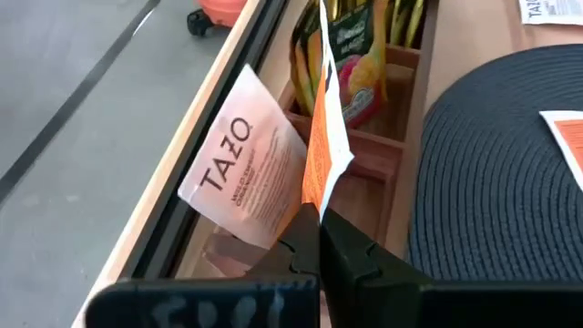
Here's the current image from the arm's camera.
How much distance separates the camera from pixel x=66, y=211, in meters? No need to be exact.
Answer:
That's 1.08 meters.
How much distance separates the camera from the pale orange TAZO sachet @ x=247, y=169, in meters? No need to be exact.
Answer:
That's 0.13 meters.
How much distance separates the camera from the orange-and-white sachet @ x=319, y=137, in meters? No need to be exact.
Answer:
That's 0.12 meters.
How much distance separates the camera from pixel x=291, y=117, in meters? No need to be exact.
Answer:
That's 0.16 meters.
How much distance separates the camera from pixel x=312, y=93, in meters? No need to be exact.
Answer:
That's 0.16 meters.
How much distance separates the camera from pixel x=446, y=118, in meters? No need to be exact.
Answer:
That's 0.22 meters.
